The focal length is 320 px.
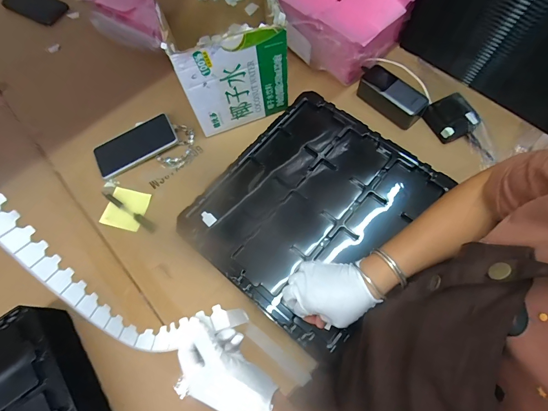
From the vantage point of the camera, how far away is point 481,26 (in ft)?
1.956

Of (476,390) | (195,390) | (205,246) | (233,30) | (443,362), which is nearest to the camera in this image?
(476,390)

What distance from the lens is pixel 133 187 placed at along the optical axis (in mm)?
618

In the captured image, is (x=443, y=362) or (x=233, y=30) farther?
(x=233, y=30)

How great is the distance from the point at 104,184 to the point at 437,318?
0.601 meters

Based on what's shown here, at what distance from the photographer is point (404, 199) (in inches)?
21.55

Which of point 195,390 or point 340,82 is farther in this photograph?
point 340,82

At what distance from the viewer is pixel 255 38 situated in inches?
19.10

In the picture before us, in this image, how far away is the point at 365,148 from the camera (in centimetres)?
59.1

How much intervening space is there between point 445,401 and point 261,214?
14.88 inches

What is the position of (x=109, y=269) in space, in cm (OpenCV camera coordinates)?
(-28.4, 11.0, 55.0)

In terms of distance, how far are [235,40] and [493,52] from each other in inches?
19.64

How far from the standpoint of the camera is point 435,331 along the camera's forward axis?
282mm

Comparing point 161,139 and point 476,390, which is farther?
point 161,139

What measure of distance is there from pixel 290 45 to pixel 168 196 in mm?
416

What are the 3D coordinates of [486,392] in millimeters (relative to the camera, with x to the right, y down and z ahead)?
(152, 134, 227)

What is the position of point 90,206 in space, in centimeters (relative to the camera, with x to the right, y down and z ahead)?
(-34.8, 0.2, 60.4)

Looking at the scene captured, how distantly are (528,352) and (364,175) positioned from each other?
384mm

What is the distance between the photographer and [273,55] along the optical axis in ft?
1.729

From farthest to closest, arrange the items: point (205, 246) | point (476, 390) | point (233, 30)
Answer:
point (233, 30) > point (205, 246) > point (476, 390)

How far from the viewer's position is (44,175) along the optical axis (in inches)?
24.21

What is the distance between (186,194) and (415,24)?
57.9cm

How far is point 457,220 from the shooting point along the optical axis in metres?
0.396
